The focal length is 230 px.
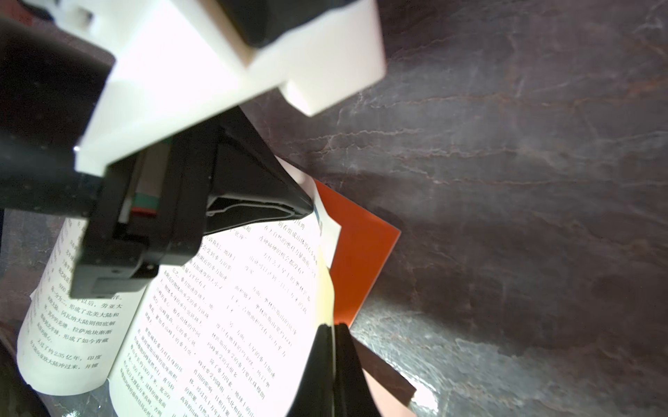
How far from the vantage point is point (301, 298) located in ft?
0.539

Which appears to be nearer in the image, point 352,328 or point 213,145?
point 213,145

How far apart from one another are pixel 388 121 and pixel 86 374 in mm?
333

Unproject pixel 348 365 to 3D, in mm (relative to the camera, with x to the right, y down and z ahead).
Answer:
(6, 45, 71)

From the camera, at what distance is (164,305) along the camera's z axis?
213 mm

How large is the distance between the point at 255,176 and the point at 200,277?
0.134 m

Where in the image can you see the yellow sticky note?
(326,296)

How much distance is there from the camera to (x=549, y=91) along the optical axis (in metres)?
0.127

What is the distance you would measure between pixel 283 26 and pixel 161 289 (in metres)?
0.245

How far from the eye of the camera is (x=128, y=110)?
0.061 metres

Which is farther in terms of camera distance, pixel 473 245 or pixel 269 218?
pixel 269 218

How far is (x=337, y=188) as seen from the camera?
6.61 inches

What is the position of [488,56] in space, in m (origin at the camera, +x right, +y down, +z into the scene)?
(0.095, -0.083, 0.140)

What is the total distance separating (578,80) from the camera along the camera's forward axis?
0.403ft

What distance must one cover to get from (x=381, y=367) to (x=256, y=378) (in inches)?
3.68

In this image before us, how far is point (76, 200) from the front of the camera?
3.12 inches

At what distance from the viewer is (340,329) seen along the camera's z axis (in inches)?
3.45

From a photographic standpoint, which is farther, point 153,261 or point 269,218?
point 269,218
